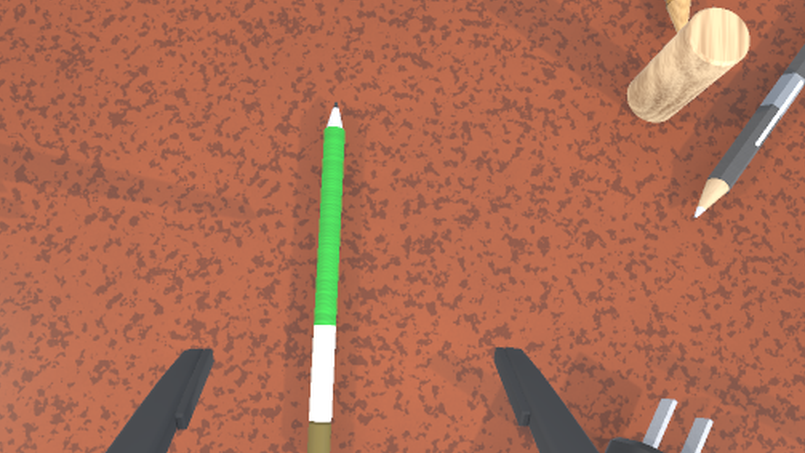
> Looking at the image, how far left or right of the fingertips is the pen at (327, 290)? Tell me briefly.
From here, 1.0 cm to the left.
> Whether the pencil at (794, 79) is to the gripper's right. Write 1 for yes and 0 for no.
1
> What lateral and vertical jog brings the TCP onto the line toward the cylinder? Tell me briefly.
10.7 cm to the right and 5.9 cm up.
> Given the gripper's current pointing direction, how far ahead of the fingertips is the cylinder? Tell me briefly.
Approximately 7.0 cm.
